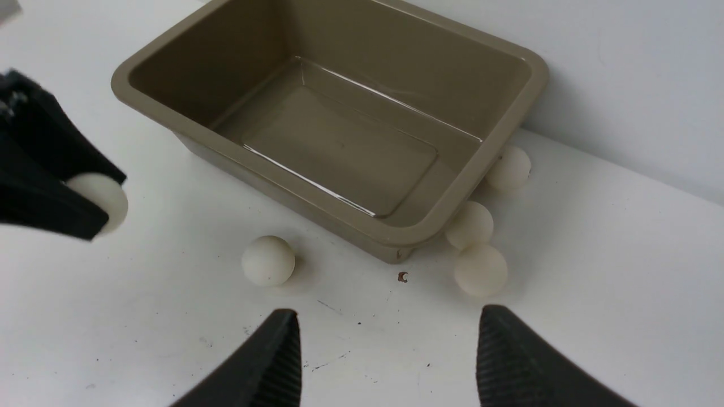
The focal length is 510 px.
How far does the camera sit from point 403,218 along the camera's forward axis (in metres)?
0.447

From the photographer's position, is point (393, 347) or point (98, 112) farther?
point (98, 112)

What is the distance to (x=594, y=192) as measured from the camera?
46.6 centimetres

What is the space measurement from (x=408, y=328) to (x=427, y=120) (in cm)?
22.3

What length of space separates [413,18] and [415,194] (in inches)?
6.24

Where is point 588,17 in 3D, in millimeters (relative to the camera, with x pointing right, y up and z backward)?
(169, 153, -404)

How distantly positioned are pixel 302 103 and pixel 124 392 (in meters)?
0.312

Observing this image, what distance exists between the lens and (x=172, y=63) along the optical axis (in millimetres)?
460

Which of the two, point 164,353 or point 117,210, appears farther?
point 164,353

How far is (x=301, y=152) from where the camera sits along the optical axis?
0.493 metres

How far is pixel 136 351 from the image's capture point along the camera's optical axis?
0.381 metres

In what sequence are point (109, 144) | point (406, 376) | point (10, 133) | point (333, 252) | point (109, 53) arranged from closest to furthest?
point (10, 133), point (406, 376), point (333, 252), point (109, 144), point (109, 53)

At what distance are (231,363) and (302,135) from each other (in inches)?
17.01

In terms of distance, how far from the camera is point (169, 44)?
0.452 m

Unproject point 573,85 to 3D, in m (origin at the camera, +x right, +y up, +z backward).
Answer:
(0.176, 0.112, -0.453)

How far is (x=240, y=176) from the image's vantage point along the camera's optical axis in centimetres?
45.7

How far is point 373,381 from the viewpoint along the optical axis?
1.204 ft

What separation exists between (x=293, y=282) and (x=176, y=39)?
0.789 ft

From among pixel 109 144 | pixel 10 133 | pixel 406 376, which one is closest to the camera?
pixel 10 133

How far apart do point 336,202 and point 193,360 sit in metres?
0.161

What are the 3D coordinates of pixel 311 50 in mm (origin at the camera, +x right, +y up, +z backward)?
(-67, 176, -557)

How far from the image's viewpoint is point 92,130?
20.21 inches

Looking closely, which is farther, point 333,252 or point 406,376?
point 333,252
